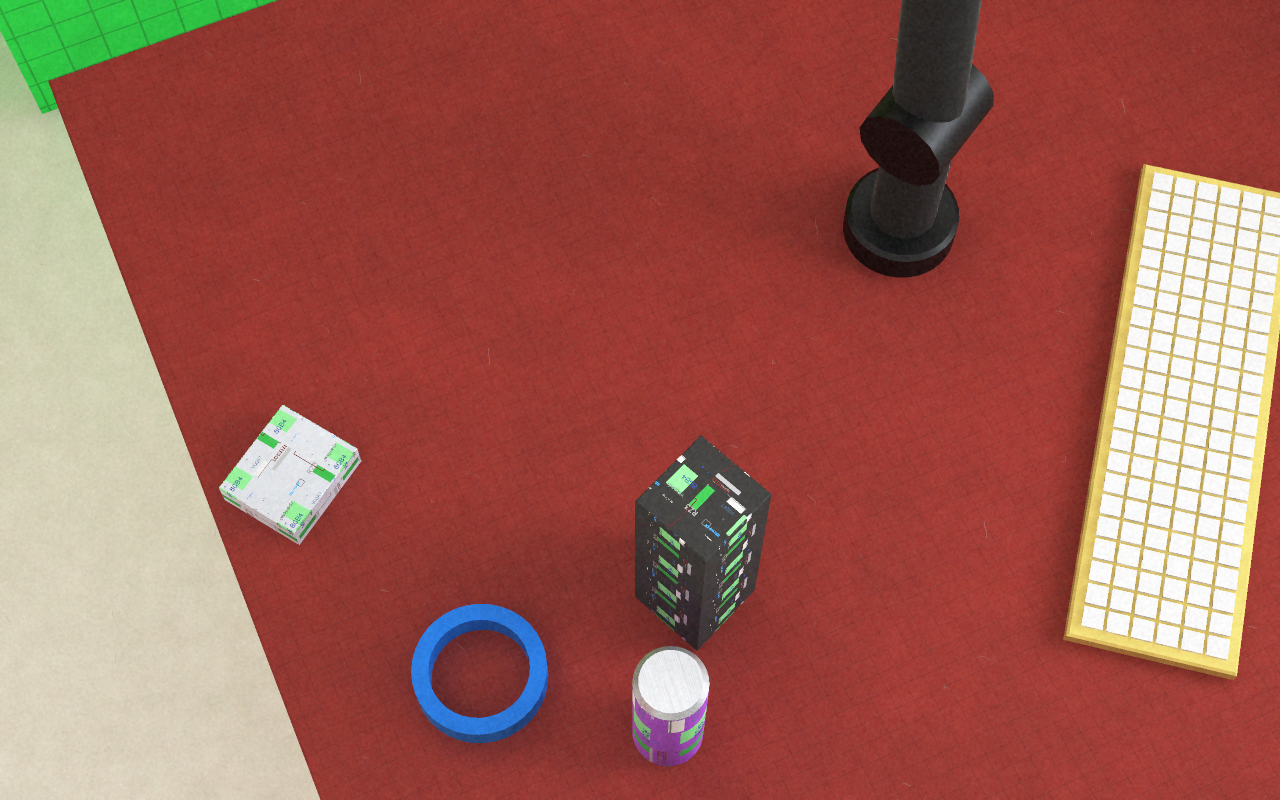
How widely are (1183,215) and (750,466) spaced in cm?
43.2

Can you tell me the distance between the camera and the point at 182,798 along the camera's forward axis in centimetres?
219.5

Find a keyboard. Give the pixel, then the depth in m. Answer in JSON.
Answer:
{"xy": [1182, 427], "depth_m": 1.520}

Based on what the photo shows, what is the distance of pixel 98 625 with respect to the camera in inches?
89.86

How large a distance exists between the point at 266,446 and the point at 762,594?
1.331 ft

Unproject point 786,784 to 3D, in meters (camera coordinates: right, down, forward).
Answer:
(0.109, 0.285, 1.415)

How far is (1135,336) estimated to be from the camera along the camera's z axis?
5.099 feet

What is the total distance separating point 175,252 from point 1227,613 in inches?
35.41

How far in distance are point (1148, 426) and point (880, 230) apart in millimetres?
268

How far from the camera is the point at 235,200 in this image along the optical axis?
5.332 ft

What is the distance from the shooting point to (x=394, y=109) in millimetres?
1665

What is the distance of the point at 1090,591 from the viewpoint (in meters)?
1.46

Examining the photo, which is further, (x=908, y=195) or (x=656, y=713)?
(x=908, y=195)

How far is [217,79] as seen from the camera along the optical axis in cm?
167.7

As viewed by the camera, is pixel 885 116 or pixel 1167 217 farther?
pixel 1167 217

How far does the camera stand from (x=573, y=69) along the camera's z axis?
66.25 inches

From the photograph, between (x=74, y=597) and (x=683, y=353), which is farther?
(x=74, y=597)

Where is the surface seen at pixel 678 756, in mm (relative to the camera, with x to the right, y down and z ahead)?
(28, 260, 1393)
